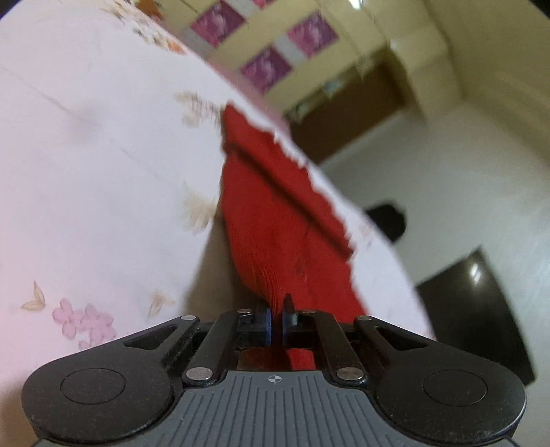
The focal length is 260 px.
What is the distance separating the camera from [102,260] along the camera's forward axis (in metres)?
0.129

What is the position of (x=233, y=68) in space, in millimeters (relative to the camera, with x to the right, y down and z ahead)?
(-438, -1825, 2343)

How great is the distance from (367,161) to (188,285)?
378.2cm

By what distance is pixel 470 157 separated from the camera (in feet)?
7.443

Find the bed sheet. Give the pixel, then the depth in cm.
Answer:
[86, 172], 14.2 cm

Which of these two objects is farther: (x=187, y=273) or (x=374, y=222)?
(x=374, y=222)

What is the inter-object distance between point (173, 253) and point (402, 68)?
3441 millimetres

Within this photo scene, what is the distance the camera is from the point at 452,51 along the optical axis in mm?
1968

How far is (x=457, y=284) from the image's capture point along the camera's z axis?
1650mm

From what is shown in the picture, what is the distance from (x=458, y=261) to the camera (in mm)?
1696

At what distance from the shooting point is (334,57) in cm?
229.9

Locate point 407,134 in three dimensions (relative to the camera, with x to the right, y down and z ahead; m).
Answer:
(1.925, -1.474, 3.141)

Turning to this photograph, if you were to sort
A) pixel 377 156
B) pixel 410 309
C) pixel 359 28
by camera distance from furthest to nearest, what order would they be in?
pixel 377 156, pixel 359 28, pixel 410 309

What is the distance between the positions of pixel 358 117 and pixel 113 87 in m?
3.836

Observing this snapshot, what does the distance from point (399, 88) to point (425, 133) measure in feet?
2.594

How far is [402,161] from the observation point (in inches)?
118.81

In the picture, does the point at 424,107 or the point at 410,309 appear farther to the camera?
the point at 424,107

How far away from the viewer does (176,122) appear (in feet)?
0.902

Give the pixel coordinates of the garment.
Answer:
(275,219)
